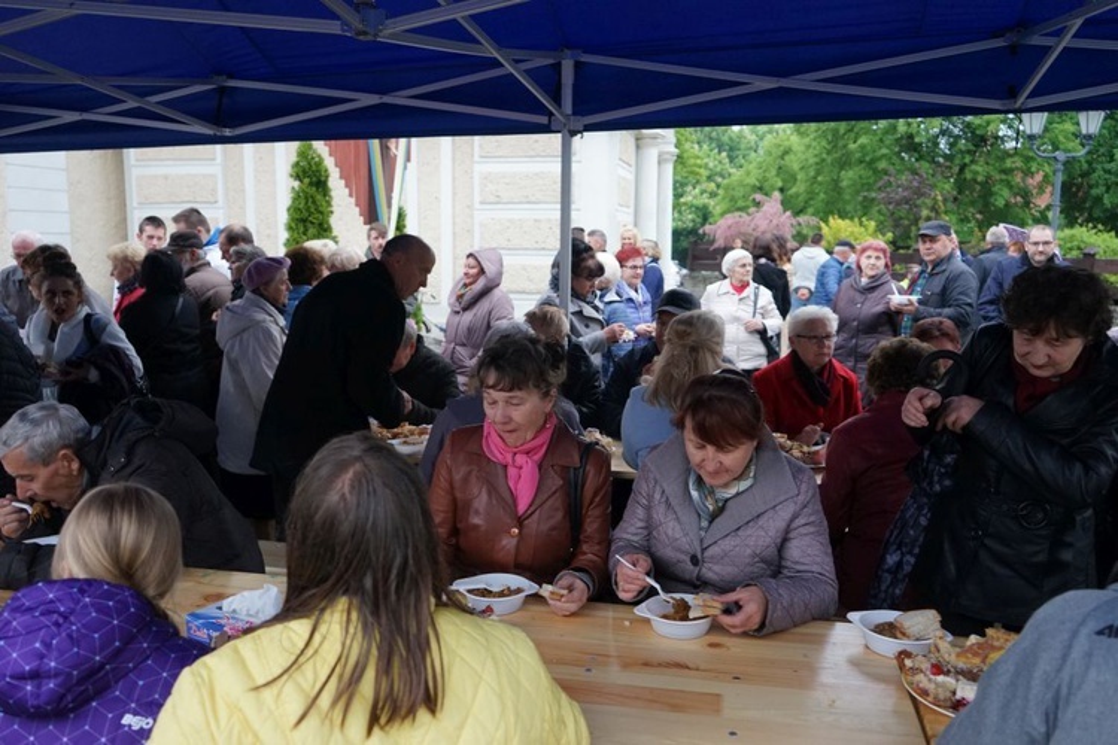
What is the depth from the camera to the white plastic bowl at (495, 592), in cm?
251.4
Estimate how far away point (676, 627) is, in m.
2.258
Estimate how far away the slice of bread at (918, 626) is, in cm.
221.5
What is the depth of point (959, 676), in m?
2.002
